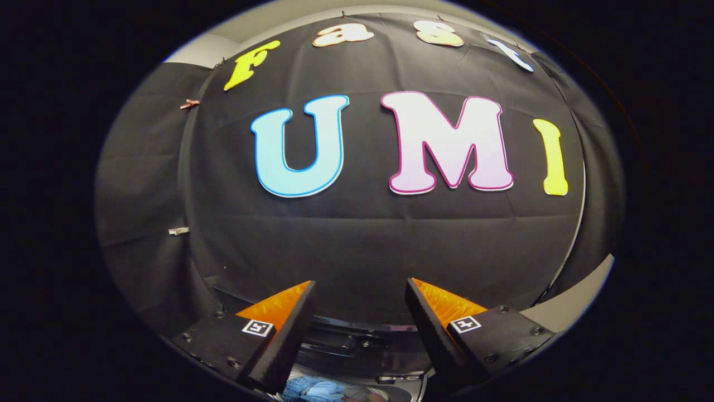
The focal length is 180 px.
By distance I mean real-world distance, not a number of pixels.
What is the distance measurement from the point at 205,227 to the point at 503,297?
1329 mm

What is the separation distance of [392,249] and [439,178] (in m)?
0.262

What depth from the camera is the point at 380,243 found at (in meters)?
0.515

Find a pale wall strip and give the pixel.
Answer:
(574, 301)

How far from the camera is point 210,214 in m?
0.598

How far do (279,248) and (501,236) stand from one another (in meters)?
0.742

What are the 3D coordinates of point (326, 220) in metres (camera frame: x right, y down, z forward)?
(-0.104, 0.039, 0.530)

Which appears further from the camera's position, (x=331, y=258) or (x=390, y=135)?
(x=331, y=258)

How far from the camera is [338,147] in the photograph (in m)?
0.478

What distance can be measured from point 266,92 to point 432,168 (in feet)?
2.121

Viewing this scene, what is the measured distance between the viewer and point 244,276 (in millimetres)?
646

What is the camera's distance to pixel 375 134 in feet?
1.497

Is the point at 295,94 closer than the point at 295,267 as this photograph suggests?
Yes

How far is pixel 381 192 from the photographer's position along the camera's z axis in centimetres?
48.8

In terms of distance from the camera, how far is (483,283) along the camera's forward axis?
1.562ft

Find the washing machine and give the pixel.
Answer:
[357,340]

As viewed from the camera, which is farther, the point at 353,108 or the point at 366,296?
the point at 366,296

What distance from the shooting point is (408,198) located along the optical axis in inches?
18.87

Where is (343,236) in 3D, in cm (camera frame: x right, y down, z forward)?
(-5.5, 9.4, 53.1)
